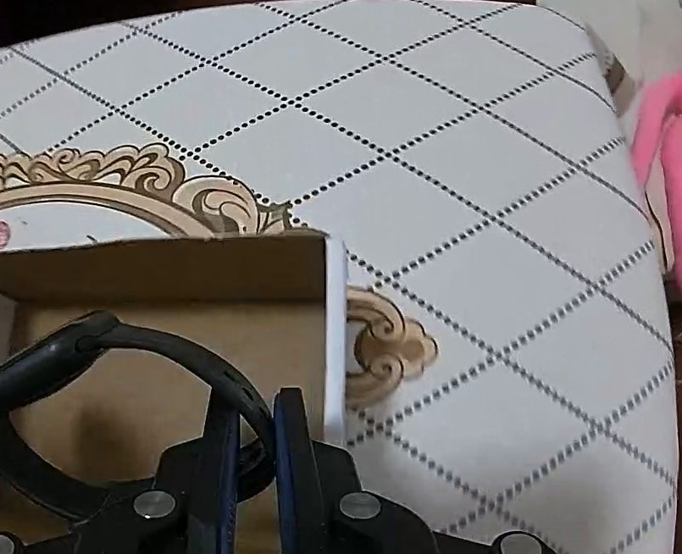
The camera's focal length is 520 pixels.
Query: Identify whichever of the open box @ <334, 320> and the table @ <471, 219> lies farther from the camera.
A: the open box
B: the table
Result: B
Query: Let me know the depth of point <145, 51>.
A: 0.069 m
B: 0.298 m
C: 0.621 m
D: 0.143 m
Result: B
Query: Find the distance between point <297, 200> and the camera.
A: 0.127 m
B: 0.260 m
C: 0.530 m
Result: B
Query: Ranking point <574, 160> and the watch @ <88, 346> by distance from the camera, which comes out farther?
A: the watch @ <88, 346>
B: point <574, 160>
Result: B
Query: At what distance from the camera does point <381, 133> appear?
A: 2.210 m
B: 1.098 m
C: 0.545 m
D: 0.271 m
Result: D
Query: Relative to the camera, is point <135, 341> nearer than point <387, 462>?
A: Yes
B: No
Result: A
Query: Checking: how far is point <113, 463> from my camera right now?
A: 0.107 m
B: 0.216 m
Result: B
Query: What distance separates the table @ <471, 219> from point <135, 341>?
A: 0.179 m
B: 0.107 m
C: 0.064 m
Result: A
